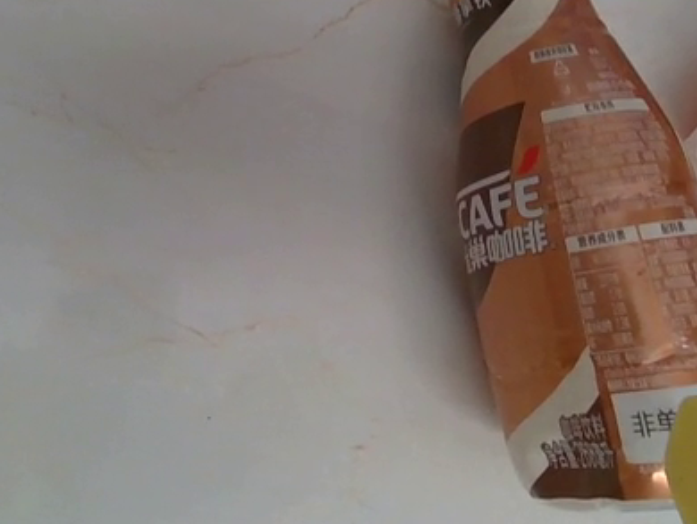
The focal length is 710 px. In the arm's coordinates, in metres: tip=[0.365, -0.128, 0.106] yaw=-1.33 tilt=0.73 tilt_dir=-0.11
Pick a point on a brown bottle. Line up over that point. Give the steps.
Brown bottle: pixel (608, 308)
Going straight down, the gripper lands at: (214, 390)
Offset right in the image ≈ 0.073 m
Offset up in the image ≈ 0.017 m
Image right, in the arm's axes = (cos(yaw), sin(yaw)) = (cos(-1.33), sin(-1.33)) = (0.238, -0.971)
Image up, in the arm's axes = (-sin(yaw), cos(yaw)) = (0.971, 0.238)
Move = offset right × image right + offset up × image up = 0.073 × (0.238, -0.971) + 0.017 × (0.971, 0.238) = (0.034, -0.067) m
Goal = tip + move = (0.365, -0.128) + (0.034, -0.067) = (0.399, -0.195) m
Length of the move = √(0.034² + (-0.067)²) = 0.075 m
Lined up already (within 0.02 m)? 0.075 ≥ 0.02, so no
